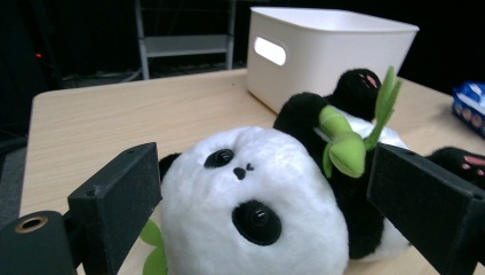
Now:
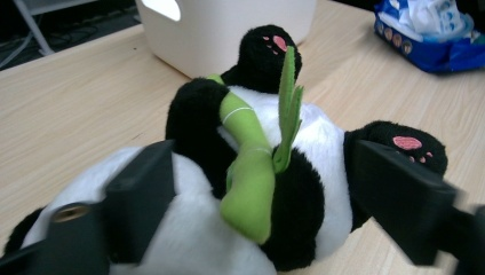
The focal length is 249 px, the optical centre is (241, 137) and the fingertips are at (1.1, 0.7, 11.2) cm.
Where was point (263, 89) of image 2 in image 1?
[352, 112]
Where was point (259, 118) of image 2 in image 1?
[350, 124]
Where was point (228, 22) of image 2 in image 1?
[323, 70]
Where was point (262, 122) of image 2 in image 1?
[352, 127]
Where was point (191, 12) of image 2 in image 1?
[296, 59]
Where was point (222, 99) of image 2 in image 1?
[323, 107]
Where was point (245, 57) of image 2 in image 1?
[343, 86]
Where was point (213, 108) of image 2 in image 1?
[316, 111]
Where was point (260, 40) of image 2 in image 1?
[356, 76]
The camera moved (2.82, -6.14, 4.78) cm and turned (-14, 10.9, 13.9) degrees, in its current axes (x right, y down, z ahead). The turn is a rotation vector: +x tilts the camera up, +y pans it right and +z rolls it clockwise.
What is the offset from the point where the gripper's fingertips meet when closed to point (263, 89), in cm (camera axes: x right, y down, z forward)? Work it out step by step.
Match in image 1: (352, 112)
Lens distortion: small
Corrected for the turn = (352, 112) rotated by (14, -10.9, -13.9) degrees = (288, 31)
Parallax in y = 31 - 89 = -58 px
Pixels from centre = 31 - 137 = -106 px
Depth = (focal length * move down - pixels from centre * move ahead) / parallax = (249 * (-6.14) - (-106) * 4.78) / (-58) = (-1528.86 - (-506.68)) / (-58) = -1022.18 / (-58) = 17.6 cm
Right of the camera = (x - centre x) * depth / focal length = (263 - 241) * 17.6 / 249 = 1.6 cm
Down from the camera = (y - centre y) * depth / focal length = (89 - 137) * 17.6 / 249 = -3.4 cm
From the fingertips = (right, down, depth) - fingertips = (1.6, -3.4, 17.6) - (1.1, 0.7, 11.2) = (0.5, -4.1, 6.4) cm
If I closed now, would that point be between the fingertips? no
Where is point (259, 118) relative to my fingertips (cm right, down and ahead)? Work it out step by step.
Match in image 1: (350, 124)
Lens distortion: small
Corrected for the turn = (350, 124) rotated by (14, -10.9, -13.9) degrees = (288, 44)
Parallax in y = 44 - 118 = -74 px
Pixels from centre = 44 - 137 = -93 px
Depth = (focal length * move down - pixels from centre * move ahead) / parallax = (249 * (-6.14) - (-93) * 4.78) / (-74) = (-1528.86 - (-444.54)) / (-74) = -1084.32 / (-74) = 14.7 cm
Right of the camera = (x - centre x) * depth / focal length = (259 - 241) * 14.7 / 249 = 1.1 cm
Down from the camera = (y - centre y) * depth / focal length = (118 - 137) * 14.7 / 249 = -1.1 cm
From the fingertips = (right, down, depth) - fingertips = (1.1, -1.1, 14.7) - (1.1, 0.7, 11.2) = (0.0, -1.8, 3.5) cm
If I closed now, would that point be between the fingertips? no
